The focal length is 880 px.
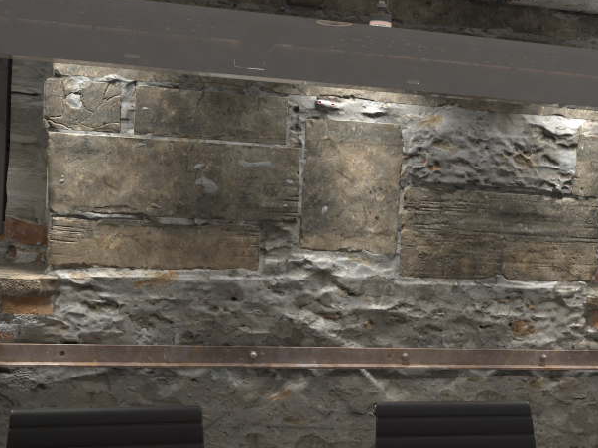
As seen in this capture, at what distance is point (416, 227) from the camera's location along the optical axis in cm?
323

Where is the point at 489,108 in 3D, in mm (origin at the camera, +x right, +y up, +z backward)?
(714, 434, -3258)

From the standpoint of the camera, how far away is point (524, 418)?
2.51m

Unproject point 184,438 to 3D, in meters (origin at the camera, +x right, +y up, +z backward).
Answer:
(-0.29, -0.55, -2.30)

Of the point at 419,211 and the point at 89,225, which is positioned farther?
the point at 419,211

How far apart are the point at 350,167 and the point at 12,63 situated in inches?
51.7

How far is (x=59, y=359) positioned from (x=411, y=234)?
130 cm

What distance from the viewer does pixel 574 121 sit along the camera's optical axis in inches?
131

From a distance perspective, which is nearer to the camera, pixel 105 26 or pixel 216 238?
pixel 105 26

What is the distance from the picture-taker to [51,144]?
9.81 ft

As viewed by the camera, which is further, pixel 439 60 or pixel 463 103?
pixel 463 103

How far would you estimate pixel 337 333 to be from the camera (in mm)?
3199

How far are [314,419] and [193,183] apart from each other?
96 cm

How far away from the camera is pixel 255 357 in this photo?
3115mm

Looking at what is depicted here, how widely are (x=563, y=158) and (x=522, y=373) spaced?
0.84m

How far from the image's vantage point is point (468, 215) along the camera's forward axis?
10.7ft

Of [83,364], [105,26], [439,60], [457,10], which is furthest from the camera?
[457,10]

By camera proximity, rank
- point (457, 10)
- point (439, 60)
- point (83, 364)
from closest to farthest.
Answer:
point (439, 60), point (83, 364), point (457, 10)

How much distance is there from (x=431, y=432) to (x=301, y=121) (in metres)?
1.23

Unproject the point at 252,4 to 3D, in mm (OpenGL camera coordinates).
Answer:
(-160, 761, -3081)

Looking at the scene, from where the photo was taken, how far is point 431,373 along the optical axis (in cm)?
328

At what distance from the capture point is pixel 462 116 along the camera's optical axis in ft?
10.6

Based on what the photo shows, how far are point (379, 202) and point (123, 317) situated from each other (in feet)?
3.24
